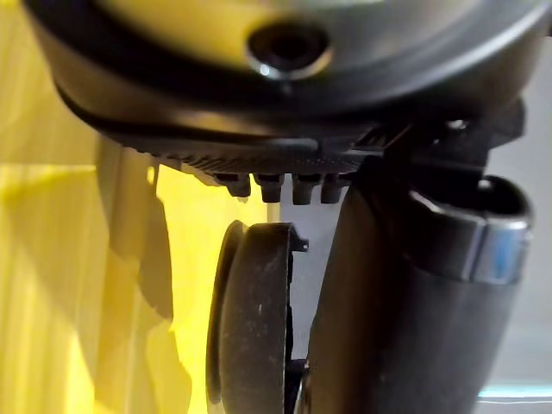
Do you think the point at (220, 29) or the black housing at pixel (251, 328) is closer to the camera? point at (220, 29)
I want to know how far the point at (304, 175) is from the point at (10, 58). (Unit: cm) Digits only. 8.3
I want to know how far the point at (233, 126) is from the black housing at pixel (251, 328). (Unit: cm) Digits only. 12.3
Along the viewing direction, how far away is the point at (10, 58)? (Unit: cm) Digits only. 5.2
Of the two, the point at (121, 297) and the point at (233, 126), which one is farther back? point at (121, 297)
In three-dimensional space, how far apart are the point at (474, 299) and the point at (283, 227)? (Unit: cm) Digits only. 12.7
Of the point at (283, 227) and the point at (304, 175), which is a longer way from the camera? point at (283, 227)
